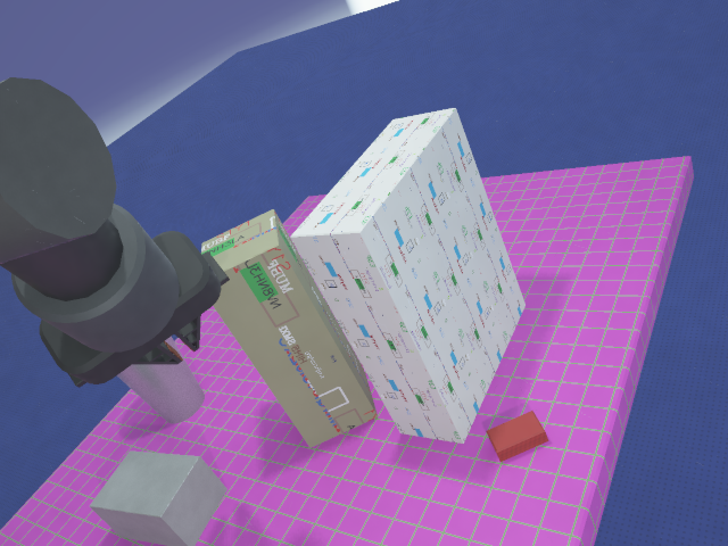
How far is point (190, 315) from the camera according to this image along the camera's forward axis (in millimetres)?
381

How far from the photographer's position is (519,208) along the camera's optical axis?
2.435ft

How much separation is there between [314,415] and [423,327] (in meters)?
0.152

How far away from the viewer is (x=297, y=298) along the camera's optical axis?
0.490 m

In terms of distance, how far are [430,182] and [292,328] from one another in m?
0.156

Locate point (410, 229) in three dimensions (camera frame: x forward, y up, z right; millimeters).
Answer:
(442, 30, 32)

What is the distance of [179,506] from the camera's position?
1.703 feet

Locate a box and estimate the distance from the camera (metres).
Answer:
(418, 273), 0.450 metres

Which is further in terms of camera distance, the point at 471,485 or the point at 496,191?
the point at 496,191

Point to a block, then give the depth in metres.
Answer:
(159, 498), 0.520 metres

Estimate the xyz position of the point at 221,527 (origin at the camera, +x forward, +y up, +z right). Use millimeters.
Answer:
(534, -213, -120)

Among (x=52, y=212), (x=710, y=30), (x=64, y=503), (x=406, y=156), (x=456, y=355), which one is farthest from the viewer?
(x=710, y=30)

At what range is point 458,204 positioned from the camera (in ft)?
1.638

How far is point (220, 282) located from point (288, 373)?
0.150 metres

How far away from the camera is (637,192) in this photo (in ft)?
2.209

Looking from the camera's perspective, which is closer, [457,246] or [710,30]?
[457,246]

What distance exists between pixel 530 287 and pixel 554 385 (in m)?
0.133

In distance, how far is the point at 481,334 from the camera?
1.731ft

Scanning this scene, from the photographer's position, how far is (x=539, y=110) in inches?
95.96
